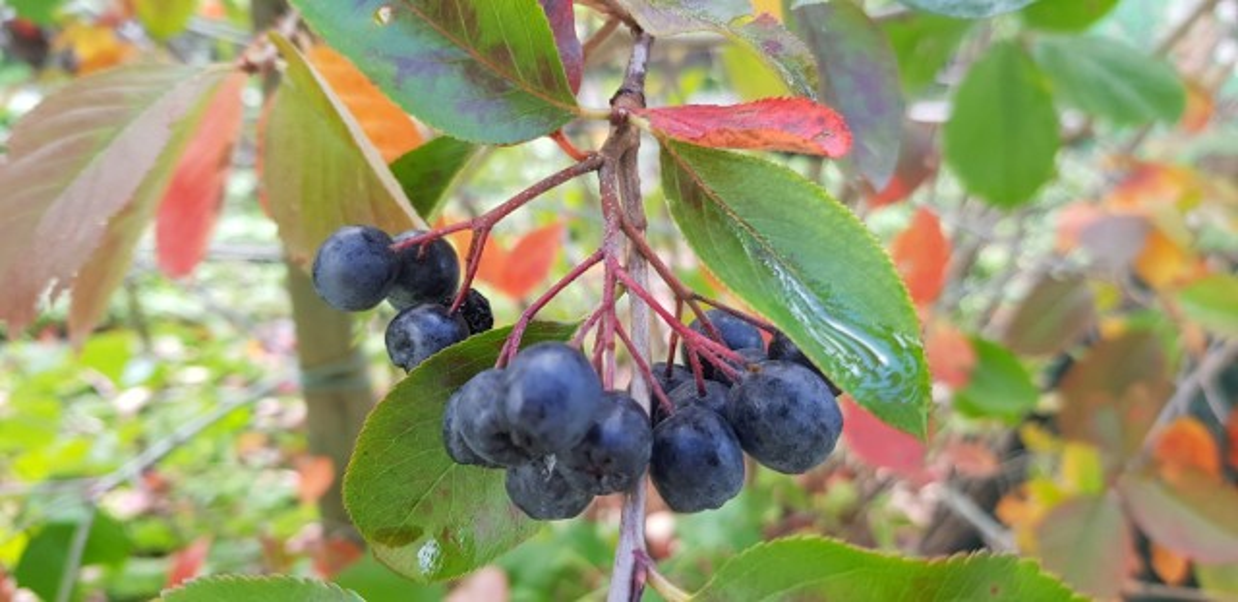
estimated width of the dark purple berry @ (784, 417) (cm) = 1.2
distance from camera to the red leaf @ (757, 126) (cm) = 16.1
